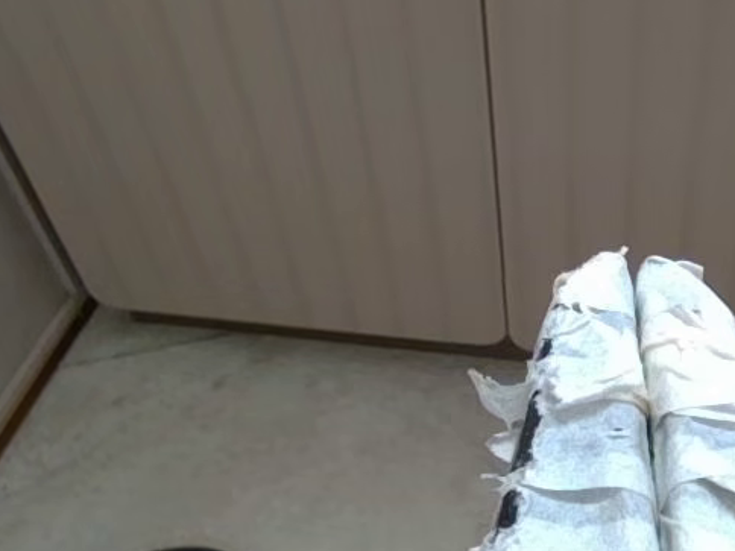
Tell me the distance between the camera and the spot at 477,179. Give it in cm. Roughly 81.6 cm
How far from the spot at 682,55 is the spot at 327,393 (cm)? Roughly 50.4 cm
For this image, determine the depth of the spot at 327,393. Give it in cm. Roughly 101.5 cm
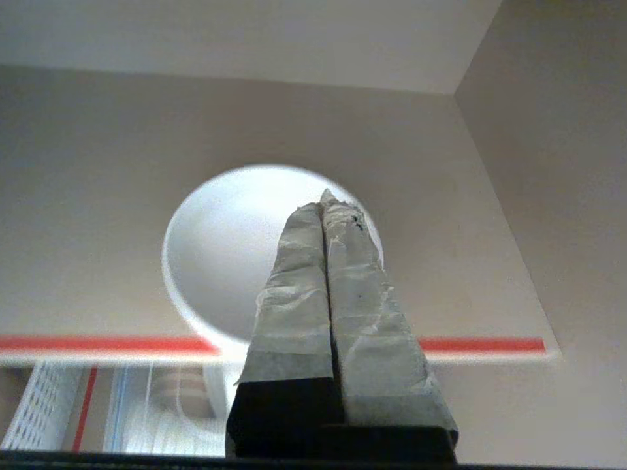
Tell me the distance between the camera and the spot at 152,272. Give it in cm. Roughly 27.0 cm
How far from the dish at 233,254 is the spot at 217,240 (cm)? Roughly 1.3 cm
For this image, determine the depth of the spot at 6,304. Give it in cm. Roughly 24.2 cm
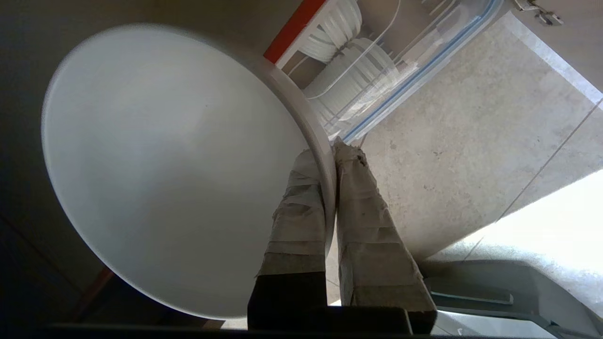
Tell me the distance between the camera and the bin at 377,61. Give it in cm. Roughly 35.3 cm
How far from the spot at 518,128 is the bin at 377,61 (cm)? Roughly 39.8 cm
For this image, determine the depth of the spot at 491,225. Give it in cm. Roughly 66.0 cm
